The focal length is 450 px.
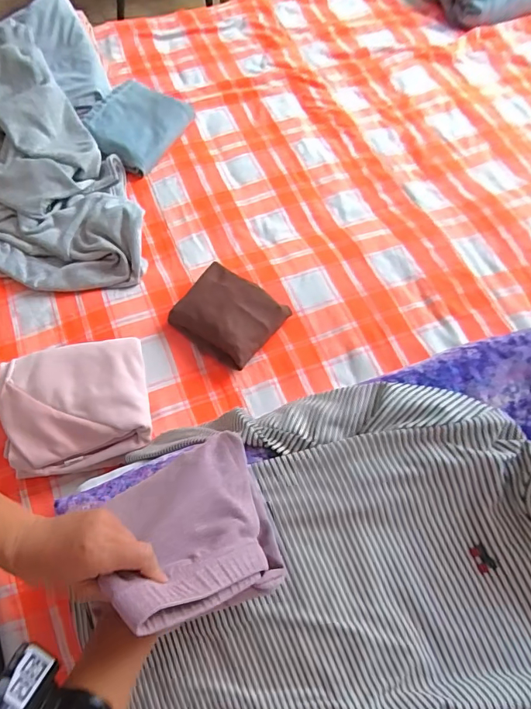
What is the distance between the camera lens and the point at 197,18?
1.402 m

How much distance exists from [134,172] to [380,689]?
3.490ft

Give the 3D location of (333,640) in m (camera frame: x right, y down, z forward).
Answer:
(0.065, 0.288, 0.426)

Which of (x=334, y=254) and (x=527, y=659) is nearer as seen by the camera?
(x=527, y=659)

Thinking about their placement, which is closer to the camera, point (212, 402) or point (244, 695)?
point (244, 695)

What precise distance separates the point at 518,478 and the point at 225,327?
1.532 ft

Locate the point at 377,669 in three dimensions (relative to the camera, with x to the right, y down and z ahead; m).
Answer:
(0.106, 0.310, 0.418)

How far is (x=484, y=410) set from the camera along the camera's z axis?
0.527 m

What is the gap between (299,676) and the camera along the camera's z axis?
0.412 meters

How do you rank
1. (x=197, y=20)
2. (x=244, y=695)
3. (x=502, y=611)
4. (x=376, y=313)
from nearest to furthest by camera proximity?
(x=244, y=695) → (x=502, y=611) → (x=376, y=313) → (x=197, y=20)

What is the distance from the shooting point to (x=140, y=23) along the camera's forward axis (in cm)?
134.4

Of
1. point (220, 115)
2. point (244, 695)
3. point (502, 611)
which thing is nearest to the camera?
point (244, 695)

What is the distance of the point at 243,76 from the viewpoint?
1.291 m

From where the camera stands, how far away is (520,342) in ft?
1.932

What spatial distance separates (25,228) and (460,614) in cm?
96.8

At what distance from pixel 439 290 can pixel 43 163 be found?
82.7 centimetres

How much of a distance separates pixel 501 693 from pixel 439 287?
2.261ft

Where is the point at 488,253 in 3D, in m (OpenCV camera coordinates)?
(0.400, -0.167, 1.015)

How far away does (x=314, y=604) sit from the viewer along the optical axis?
438 millimetres

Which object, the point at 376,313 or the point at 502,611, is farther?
the point at 376,313

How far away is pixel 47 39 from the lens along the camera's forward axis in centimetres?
115.3

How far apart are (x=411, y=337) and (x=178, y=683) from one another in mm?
691

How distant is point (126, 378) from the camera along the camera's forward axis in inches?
26.67
